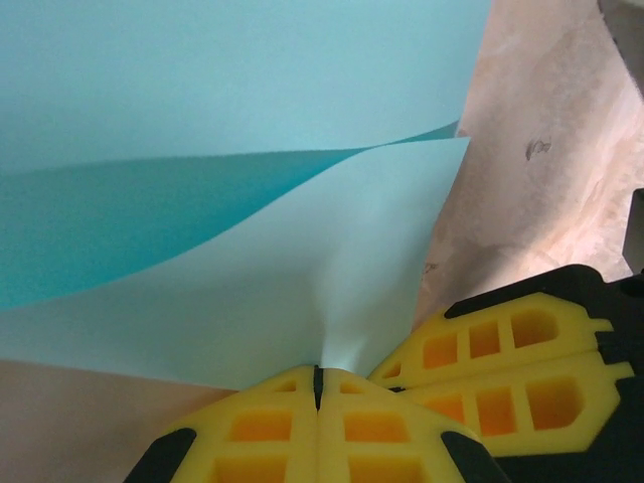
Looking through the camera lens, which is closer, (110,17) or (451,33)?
(110,17)

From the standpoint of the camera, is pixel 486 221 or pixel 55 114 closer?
pixel 55 114

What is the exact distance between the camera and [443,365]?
99mm

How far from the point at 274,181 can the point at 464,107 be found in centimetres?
5.0

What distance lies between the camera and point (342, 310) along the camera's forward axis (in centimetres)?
8.9

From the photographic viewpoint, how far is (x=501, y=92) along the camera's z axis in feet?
0.307

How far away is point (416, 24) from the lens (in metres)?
0.068

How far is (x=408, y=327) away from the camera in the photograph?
0.113m

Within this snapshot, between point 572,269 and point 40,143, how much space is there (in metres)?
0.111

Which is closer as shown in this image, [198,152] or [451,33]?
[198,152]

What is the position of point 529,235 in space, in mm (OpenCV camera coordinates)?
(79, -3, 144)

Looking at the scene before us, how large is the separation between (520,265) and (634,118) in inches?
3.11

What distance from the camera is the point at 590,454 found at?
6.7cm

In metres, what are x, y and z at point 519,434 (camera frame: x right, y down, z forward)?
(0.040, 0.037, 0.076)

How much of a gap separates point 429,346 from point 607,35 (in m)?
0.104

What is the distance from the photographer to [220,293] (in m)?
0.066

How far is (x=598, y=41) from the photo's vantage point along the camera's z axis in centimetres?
11.3

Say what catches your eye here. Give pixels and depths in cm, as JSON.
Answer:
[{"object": "bench", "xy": [543, 151], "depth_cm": 12.1}]
